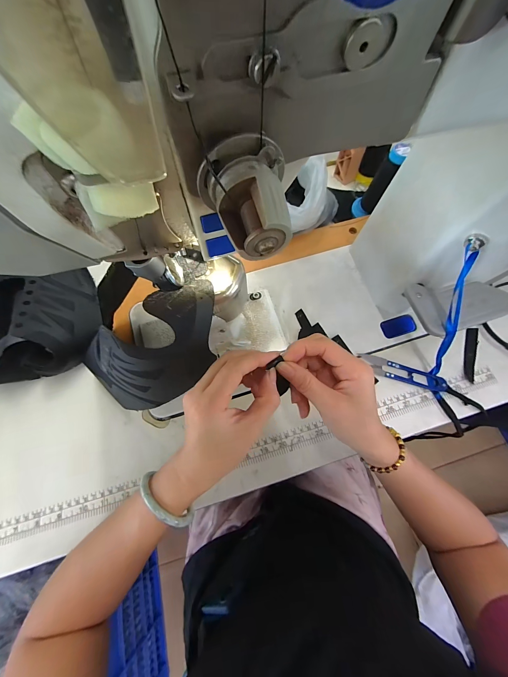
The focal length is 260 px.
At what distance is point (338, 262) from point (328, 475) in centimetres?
39.0

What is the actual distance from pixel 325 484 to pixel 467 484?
1240 millimetres

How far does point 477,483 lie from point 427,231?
150.9 cm

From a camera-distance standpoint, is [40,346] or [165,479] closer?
[165,479]

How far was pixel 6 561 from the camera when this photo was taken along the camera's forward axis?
0.982 feet

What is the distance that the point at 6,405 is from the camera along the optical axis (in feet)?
1.242

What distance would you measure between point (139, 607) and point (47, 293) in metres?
0.967

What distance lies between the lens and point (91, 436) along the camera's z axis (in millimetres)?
359

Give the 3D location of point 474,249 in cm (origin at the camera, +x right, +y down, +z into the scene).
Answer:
(20.1, -8.1, 23.9)

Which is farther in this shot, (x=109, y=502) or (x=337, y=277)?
(x=337, y=277)

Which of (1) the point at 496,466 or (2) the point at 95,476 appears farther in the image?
(1) the point at 496,466

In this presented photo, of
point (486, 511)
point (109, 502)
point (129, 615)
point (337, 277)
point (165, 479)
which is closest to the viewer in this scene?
point (165, 479)

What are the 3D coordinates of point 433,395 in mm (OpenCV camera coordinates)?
(246, 79, 360)

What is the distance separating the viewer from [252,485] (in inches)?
12.78

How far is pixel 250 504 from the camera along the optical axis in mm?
464

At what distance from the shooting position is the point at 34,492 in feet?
1.100

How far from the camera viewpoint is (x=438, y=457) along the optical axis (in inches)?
50.74

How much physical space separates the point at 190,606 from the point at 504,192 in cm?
60.3

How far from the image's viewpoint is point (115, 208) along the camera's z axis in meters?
0.081

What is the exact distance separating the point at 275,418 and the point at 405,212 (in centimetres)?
29.7

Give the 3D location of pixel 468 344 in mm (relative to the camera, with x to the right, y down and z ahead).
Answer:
(321, 8, 394)

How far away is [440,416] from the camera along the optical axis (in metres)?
0.352

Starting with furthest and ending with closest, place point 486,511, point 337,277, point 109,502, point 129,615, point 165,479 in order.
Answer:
point 486,511, point 129,615, point 337,277, point 109,502, point 165,479
